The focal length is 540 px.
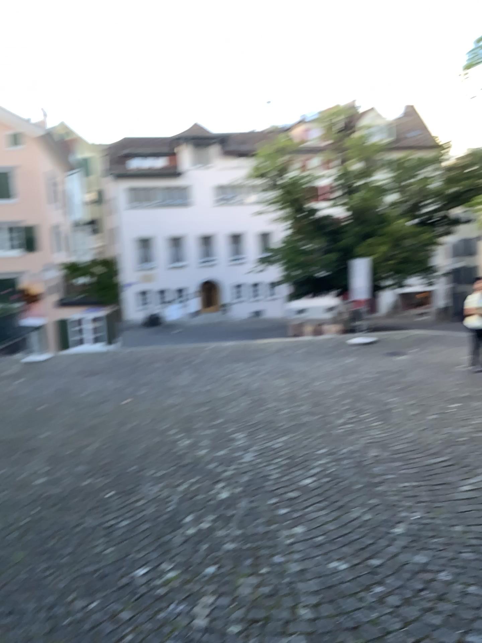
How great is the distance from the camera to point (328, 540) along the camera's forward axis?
2.86 metres

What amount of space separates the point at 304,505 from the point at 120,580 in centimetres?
125

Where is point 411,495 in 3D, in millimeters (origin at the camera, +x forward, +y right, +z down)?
(3434, 1097, 1151)

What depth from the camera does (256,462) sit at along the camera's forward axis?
435cm

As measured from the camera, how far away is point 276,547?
2803 millimetres

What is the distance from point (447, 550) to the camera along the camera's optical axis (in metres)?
2.67

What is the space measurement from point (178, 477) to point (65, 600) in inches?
65.3

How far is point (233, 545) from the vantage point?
2.86m

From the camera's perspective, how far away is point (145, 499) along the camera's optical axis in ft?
12.0

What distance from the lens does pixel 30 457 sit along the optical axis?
4.90 metres

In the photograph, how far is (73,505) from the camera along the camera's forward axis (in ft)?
12.0

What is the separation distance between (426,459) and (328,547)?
166 centimetres

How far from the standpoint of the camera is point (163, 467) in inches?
171

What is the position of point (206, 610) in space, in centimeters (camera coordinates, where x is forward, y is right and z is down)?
(227, -14, 125)

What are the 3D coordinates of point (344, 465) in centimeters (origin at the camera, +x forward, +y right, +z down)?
(413, 80, 115)
